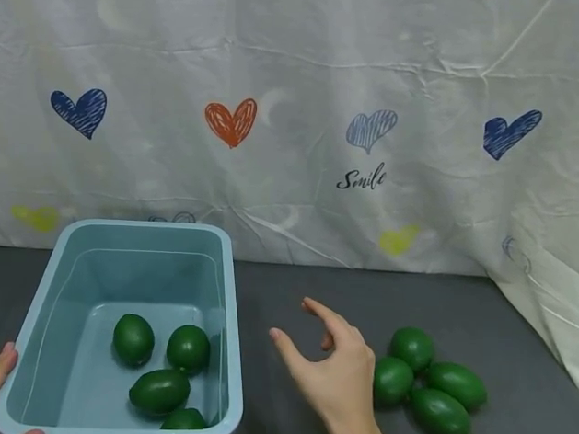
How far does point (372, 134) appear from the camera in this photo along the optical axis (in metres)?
0.660

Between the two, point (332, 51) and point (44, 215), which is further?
point (44, 215)

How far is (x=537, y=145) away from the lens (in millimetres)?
716

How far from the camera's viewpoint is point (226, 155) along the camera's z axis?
0.637m

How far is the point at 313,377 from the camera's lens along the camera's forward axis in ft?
1.538

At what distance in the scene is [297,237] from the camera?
2.637ft

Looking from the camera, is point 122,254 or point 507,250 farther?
point 507,250

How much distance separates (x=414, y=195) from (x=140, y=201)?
0.434 metres

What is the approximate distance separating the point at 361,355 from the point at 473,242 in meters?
0.406

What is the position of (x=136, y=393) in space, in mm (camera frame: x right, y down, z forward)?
(-186, 240, 543)

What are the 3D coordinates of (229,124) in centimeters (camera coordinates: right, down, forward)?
(-8.2, -14.0, 60.6)

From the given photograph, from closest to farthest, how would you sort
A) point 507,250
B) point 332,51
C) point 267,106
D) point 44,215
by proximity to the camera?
point 332,51
point 267,106
point 44,215
point 507,250

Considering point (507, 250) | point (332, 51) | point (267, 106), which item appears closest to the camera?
point (332, 51)

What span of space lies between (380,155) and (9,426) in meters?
0.578

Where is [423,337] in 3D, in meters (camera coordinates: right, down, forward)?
(0.187, 0.191, 0.712)

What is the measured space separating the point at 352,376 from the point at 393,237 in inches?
15.24

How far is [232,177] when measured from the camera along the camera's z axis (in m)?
0.661

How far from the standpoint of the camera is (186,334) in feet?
2.017

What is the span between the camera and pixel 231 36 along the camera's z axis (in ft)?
1.747

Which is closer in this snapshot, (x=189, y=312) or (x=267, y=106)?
(x=267, y=106)

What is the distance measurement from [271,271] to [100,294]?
31.3 centimetres

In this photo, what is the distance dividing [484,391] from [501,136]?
1.264ft

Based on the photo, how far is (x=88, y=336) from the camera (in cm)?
61.7
